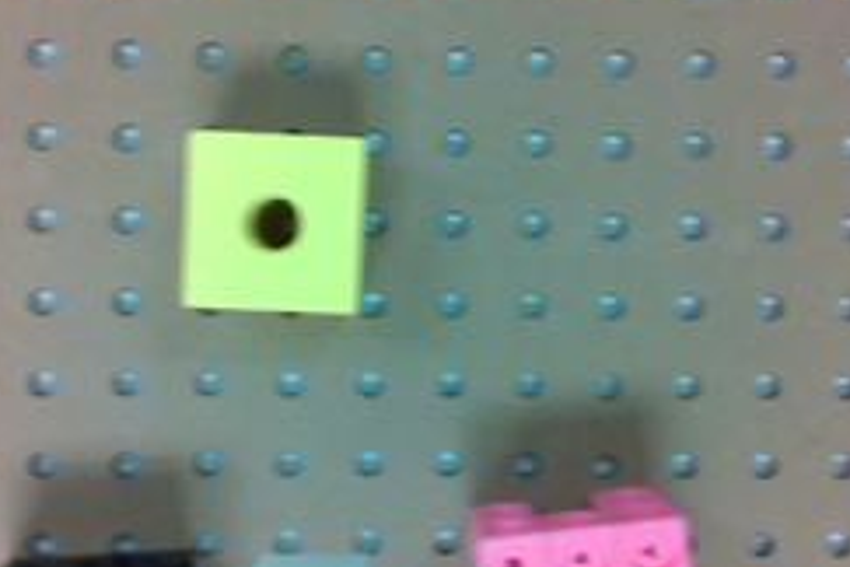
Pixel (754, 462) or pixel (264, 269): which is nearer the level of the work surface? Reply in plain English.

It's pixel (754, 462).

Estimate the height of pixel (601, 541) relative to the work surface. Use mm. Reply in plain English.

Its height is 39 millimetres.

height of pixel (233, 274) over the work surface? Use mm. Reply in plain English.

Its height is 31 millimetres.

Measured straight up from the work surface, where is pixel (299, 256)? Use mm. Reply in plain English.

Its height is 31 millimetres.

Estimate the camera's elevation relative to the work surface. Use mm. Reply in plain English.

It's 338 millimetres up.

